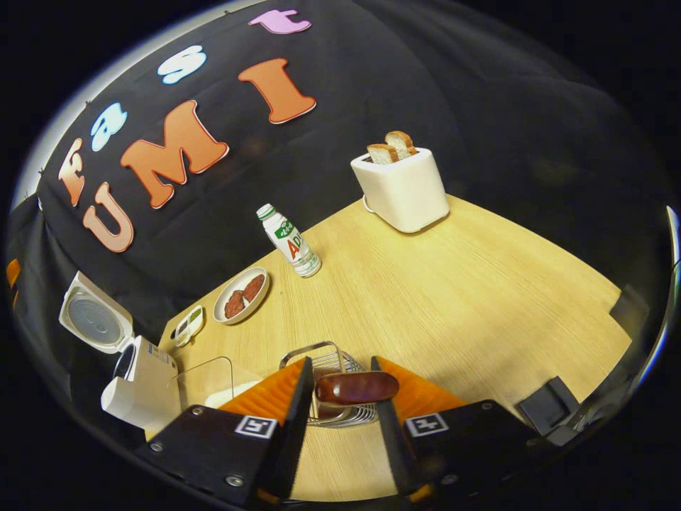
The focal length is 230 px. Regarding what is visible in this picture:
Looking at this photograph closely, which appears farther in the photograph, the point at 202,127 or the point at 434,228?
the point at 202,127

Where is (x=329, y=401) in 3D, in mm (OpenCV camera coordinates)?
(-5, 83, 92)

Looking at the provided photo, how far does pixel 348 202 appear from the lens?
77.6 centimetres

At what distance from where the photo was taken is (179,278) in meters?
0.780

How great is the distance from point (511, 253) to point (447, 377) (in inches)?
8.96

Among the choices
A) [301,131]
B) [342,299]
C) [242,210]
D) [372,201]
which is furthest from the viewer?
[242,210]

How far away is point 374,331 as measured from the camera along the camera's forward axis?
0.306 meters

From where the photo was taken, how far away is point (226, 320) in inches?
19.32

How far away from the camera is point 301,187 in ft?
2.350

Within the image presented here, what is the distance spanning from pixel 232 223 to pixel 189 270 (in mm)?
307

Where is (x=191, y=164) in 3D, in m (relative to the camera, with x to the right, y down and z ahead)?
(-0.490, -0.345, 0.574)

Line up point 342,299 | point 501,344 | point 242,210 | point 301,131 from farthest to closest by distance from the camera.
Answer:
point 242,210
point 301,131
point 342,299
point 501,344

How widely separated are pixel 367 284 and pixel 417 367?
19.6 cm

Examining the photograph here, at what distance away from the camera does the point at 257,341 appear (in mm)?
415

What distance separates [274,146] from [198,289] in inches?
28.07

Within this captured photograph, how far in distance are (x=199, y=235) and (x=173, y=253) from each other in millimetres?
156

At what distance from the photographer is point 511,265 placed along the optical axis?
10.31 inches

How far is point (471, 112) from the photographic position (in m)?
0.538

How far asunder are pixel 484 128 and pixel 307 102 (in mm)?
599

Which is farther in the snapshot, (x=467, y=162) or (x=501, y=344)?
(x=467, y=162)

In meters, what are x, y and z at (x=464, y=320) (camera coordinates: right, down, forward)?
(0.156, 0.092, 0.245)

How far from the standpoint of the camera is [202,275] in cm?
80.1

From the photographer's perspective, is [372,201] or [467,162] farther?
[467,162]
